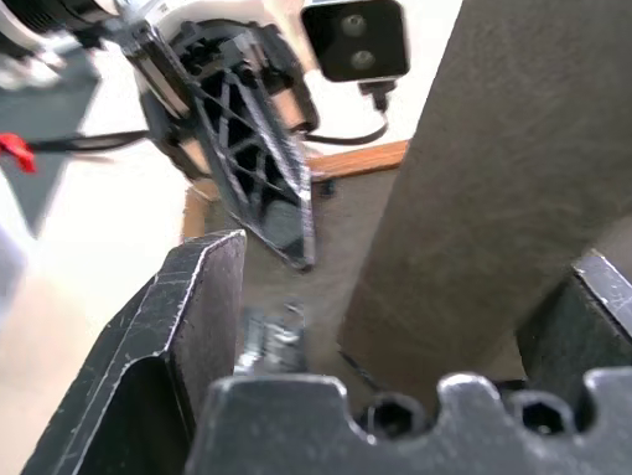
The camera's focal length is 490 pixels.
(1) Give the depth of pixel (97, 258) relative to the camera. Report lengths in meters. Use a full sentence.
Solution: Seen from the camera, pixel (97, 258) lies at a depth of 0.315m.
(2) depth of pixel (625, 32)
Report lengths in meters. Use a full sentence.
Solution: Relative to the camera, pixel (625, 32) sits at a depth of 0.064m.
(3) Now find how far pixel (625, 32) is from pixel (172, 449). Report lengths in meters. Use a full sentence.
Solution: Pixel (625, 32) lies at a distance from pixel (172, 449) of about 0.083m.
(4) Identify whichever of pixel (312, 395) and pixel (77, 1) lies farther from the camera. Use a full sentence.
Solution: In terms of distance to the camera, between pixel (312, 395) and pixel (77, 1) the larger belongs to pixel (77, 1).
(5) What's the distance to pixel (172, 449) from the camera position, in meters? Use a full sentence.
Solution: Seen from the camera, pixel (172, 449) lies at a depth of 0.066m.
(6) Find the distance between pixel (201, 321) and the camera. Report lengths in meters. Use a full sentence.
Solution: The camera depth at pixel (201, 321) is 0.073m.
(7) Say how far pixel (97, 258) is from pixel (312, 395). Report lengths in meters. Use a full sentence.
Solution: distance from pixel (97, 258) to pixel (312, 395) is roughly 0.295m
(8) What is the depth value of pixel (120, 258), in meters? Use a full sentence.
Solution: The distance from the camera to pixel (120, 258) is 0.312m.
